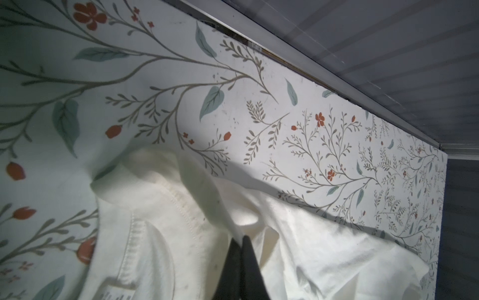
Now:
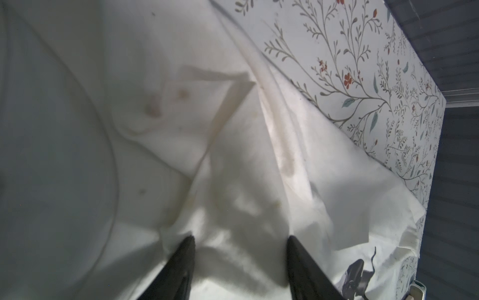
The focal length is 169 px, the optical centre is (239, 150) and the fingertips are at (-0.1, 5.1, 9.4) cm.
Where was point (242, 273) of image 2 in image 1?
out of view
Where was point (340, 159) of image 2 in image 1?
[325, 241]
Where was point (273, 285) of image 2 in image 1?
out of view
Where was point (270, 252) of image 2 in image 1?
out of view
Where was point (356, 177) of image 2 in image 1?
[343, 251]
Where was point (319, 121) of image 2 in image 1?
[305, 219]
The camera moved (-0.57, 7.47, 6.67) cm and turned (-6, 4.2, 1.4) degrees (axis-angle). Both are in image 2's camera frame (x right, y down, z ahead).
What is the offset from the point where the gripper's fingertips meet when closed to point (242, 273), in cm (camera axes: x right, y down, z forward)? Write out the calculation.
In image 1: out of view, so can't triangulate
Estimated depth ≈ 9.3 cm
Right of the camera ≈ 0.2 cm
Down from the camera ≈ 6.3 cm
Offset = (right, down, depth) - fingertips = (0.2, 6.3, 9.3) - (-0.1, 5.1, 9.4) = (0.3, 1.2, -0.1) cm
Between the fingers? maybe
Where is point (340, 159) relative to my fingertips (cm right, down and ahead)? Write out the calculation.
In image 1: (325, 241)
Lens distortion: small, but non-square pixels can throw off triangulation
Estimated depth ≈ 17.5 cm
Right of the camera = (x - centre x) · depth / focal length = (340 - 239) · 17.5 / 169 = 10.5 cm
Down from the camera = (y - centre y) · depth / focal length = (159 - 150) · 17.5 / 169 = 0.9 cm
Offset = (right, down, depth) - fingertips = (10.5, 0.9, 17.5) - (-0.1, 5.1, 9.4) = (10.6, -4.2, 8.1) cm
Between the fingers? no
